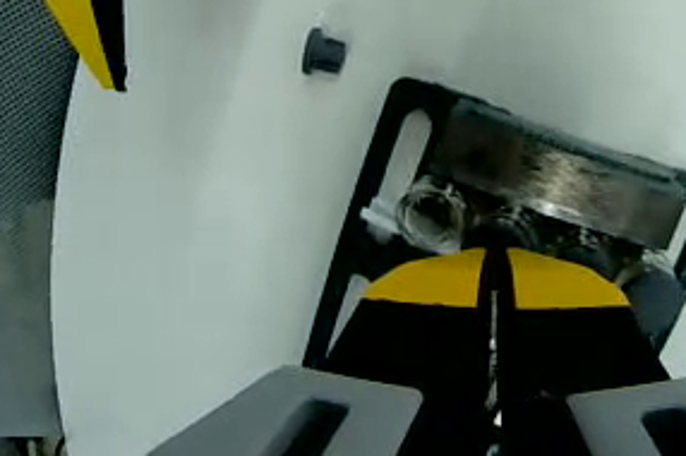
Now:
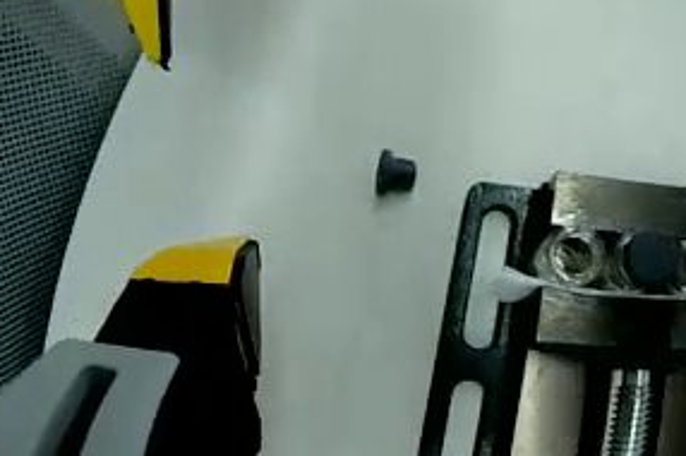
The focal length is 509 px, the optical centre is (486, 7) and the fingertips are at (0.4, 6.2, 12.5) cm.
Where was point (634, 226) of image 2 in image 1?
[524, 195]
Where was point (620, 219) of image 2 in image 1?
[510, 184]
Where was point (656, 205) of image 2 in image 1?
[562, 176]
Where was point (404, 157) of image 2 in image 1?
[335, 38]
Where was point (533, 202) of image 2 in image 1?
[447, 119]
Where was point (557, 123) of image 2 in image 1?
[537, 39]
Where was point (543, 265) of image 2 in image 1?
[401, 214]
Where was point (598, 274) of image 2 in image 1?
[458, 240]
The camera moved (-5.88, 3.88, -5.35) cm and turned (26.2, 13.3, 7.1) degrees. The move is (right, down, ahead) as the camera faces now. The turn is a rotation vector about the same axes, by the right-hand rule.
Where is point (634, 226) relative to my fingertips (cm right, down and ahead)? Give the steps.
Same point in image 1: (524, 195)
Lens distortion: significant, but it mostly cancels in the depth
With the camera's turn undone = (524, 195) rotated by (-26.2, -13.3, -7.1) degrees = (445, 544)
Parallax in y = 544 − 226 = 318 px
Pixels from centre = 544 − 7 = 537 px
Depth = (focal length × move down − pixels from centre × move ahead) / parallax = (509 × 3.88 − 537 × (-5.35)) / 318 = (1974.92 − (-2872.95)) / 318 = 4847.87 / 318 = 15.2 cm
Right of the camera ≈ 4.9 cm
Down from the camera ≈ 7.2 cm
From the fingertips = (right, down, depth) − fingertips = (4.9, 7.2, 15.2) − (0.4, 6.2, 12.5) = (4.5, 1.0, 2.7) cm
Is that point where the fingertips would close? no
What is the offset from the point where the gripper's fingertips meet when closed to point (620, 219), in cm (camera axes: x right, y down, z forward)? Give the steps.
Same point in image 1: (510, 184)
Lens distortion: significant, but it mostly cancels in the depth
With the camera's turn undone = (510, 184) rotated by (-26.2, -13.3, -7.1) degrees = (424, 530)
Parallax in y = 530 − 219 = 311 px
Pixels from centre = 530 − 7 = 523 px
Depth = (focal length × move down − pixels from centre × move ahead) / parallax = (509 × 3.88 − 523 × (-5.35)) / 311 = (1974.92 − (-2798.05)) / 311 = 4772.97 / 311 = 15.3 cm
Right of the camera ≈ 4.4 cm
Down from the camera ≈ 7.0 cm
From the fingertips = (right, down, depth) − fingertips = (4.4, 7.0, 15.3) − (0.4, 6.2, 12.5) = (4.0, 0.8, 2.8) cm
Is that point where the fingertips would close? no
